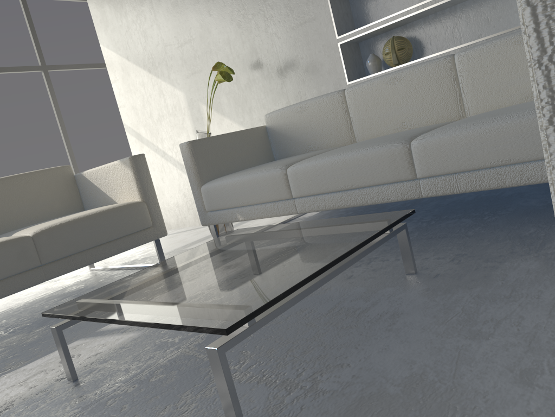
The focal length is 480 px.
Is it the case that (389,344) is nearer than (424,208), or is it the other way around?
(389,344)

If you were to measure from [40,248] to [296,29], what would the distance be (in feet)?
5.96

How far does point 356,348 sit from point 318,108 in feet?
5.70

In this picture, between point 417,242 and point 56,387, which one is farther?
point 417,242

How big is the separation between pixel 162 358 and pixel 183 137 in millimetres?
2611

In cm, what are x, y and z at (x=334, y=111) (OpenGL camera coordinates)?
(30, 50, -251)

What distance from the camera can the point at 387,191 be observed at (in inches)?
69.9

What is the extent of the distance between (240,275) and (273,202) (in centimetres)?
104

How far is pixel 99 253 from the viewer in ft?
7.25

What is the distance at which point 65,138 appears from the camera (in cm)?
476

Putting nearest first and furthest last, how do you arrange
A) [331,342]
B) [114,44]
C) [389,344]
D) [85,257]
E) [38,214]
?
[389,344]
[331,342]
[85,257]
[38,214]
[114,44]

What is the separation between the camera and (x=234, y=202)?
227cm

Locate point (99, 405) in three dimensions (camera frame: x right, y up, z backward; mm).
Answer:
(-399, -442, -1078)

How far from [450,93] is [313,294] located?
1.21 meters

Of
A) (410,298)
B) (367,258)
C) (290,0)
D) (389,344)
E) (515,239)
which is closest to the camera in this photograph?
(389,344)

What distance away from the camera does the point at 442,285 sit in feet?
4.15

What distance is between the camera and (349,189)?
186 cm

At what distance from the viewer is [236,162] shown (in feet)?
8.59

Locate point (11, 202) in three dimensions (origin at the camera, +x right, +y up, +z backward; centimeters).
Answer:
(-138, 3, -250)

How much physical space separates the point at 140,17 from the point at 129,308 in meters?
3.11

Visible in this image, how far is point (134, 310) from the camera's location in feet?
3.48

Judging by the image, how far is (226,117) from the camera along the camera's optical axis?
10.9 ft

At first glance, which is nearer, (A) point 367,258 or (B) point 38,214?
(A) point 367,258
